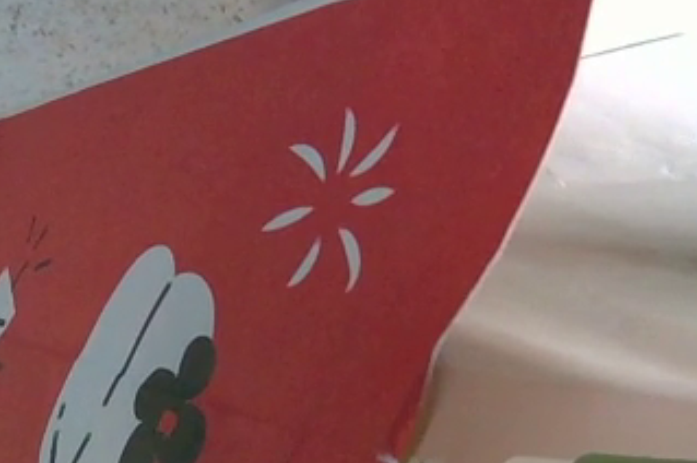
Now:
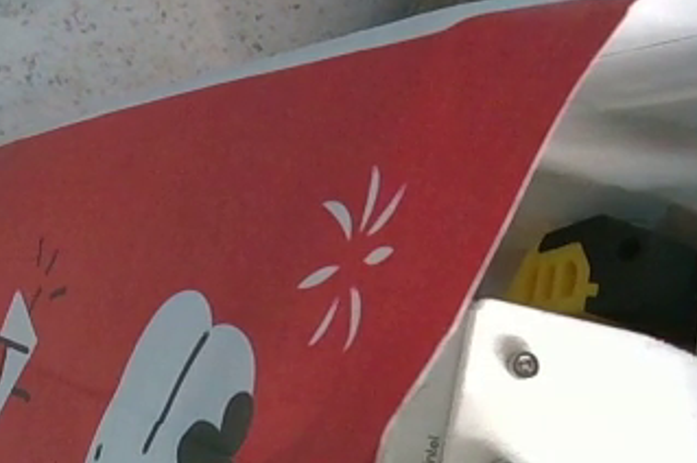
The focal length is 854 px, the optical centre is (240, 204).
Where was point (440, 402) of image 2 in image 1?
hidden
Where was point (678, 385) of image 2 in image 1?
moved
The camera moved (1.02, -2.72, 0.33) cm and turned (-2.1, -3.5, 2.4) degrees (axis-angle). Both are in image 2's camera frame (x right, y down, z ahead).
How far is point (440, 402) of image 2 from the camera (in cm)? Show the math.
In image 1: hidden, so can't triangulate
Depth by eye ≈ 15.8 cm
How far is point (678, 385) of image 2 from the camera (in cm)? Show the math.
In image 1: it moved, so can't triangulate
Depth by eye ≈ 16.0 cm
